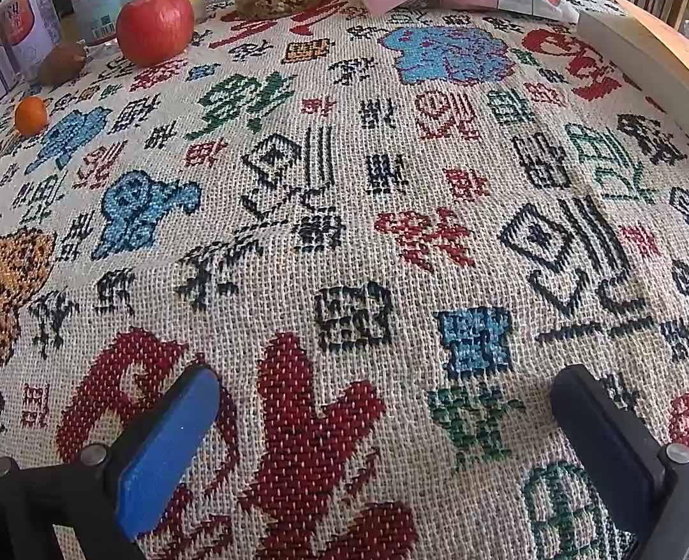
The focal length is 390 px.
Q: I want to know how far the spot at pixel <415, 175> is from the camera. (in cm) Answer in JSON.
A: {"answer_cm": 15.5}
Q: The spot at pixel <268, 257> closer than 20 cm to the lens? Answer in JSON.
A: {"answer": true}
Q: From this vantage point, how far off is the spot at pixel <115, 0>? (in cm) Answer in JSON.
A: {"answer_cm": 25.1}
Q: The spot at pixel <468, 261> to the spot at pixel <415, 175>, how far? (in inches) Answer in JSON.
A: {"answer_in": 1.8}
